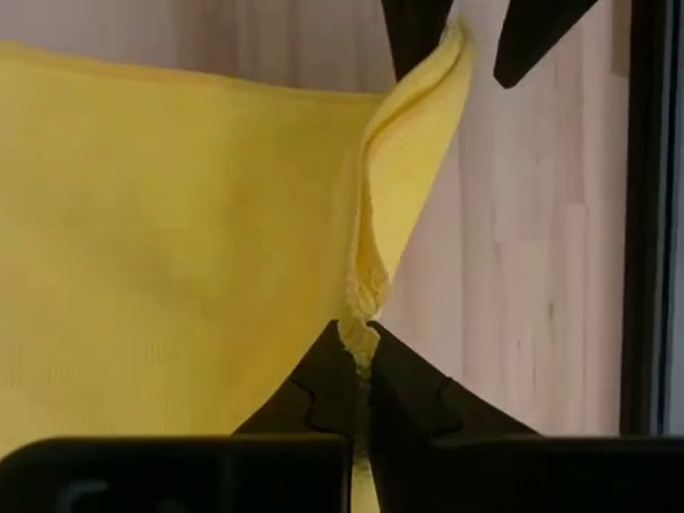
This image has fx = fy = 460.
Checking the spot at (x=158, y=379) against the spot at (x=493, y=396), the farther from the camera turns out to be the spot at (x=493, y=396).
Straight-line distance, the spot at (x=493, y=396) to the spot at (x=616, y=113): nineteen centimetres.
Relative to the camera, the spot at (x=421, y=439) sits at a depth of six centimetres.
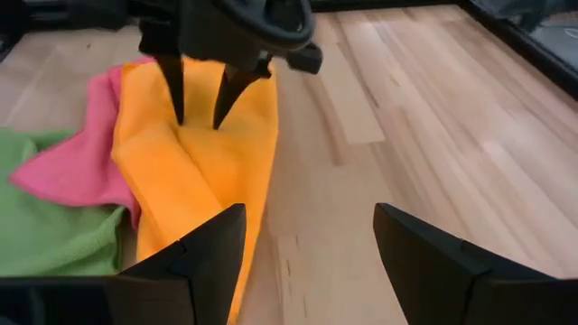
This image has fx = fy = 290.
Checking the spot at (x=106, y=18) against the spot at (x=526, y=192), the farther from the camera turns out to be the spot at (x=526, y=192).
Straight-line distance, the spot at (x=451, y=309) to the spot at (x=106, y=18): twenty-three centimetres.
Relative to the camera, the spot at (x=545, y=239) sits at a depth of twenty-four centimetres.
